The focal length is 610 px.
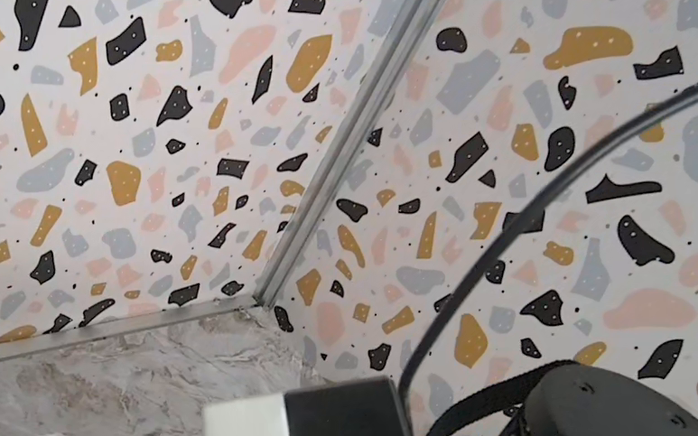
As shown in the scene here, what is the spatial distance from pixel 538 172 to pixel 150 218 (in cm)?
44.4

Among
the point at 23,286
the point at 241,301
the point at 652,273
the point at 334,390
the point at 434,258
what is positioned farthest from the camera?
the point at 241,301

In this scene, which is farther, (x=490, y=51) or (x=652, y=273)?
(x=490, y=51)

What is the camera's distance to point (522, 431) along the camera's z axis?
193mm

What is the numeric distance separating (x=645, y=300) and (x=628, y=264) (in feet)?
0.12

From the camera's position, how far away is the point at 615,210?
0.76 metres

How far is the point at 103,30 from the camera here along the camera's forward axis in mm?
555

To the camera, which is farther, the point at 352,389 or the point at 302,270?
the point at 302,270

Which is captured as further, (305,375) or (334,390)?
(305,375)

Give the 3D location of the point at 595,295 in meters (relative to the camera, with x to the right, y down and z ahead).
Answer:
(0.254, 0.089, 0.770)

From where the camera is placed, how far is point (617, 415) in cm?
19.9

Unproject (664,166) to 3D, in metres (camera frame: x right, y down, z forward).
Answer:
(0.290, -0.034, 0.741)

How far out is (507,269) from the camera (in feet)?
2.69

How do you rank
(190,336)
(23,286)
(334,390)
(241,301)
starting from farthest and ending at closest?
(241,301)
(190,336)
(23,286)
(334,390)

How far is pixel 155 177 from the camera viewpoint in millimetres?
702

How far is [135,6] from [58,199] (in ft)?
0.63

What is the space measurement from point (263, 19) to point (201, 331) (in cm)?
37.4

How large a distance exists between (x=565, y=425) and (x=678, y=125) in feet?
2.01

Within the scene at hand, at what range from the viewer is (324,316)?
0.97 meters

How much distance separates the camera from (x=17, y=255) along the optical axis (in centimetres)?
60.4

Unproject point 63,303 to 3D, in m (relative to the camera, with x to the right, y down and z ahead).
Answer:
(-0.346, 0.091, 0.691)

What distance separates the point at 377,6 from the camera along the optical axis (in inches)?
32.63

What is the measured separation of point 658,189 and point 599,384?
57.9 centimetres
